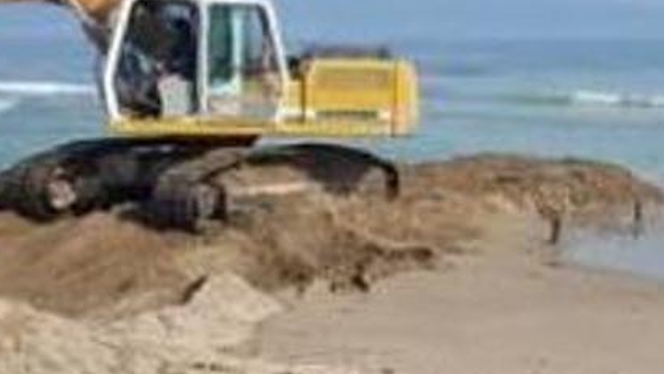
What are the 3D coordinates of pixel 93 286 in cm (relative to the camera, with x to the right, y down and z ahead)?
(-165, 69, 1845)

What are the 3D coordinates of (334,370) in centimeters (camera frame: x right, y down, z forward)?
(1, 84, 1224)

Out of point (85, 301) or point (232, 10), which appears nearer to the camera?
point (85, 301)

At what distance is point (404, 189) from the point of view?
24.6m

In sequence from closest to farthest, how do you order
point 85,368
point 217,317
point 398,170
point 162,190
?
1. point 85,368
2. point 217,317
3. point 162,190
4. point 398,170

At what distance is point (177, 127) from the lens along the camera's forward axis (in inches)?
847

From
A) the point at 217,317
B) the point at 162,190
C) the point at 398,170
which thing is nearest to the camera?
the point at 217,317

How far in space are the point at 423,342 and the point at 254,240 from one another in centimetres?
372

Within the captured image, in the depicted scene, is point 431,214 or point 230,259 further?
point 431,214

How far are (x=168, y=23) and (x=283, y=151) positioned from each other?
55.2 inches

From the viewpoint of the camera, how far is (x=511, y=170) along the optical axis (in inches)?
1096

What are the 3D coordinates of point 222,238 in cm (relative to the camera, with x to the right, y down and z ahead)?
(-81, 38, 1963)

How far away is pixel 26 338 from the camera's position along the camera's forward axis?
37.2 ft

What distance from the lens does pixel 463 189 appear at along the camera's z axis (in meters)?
25.9

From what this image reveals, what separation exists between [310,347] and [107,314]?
178 centimetres

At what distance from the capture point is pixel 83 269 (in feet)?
63.3

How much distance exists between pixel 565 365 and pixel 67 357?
495 cm

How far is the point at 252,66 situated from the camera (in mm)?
22010

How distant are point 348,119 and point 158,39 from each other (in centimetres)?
176

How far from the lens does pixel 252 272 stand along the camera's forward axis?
62.2 feet

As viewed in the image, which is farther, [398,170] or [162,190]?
[398,170]

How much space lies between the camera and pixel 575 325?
57.9 feet

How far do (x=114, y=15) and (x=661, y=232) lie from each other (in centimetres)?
647
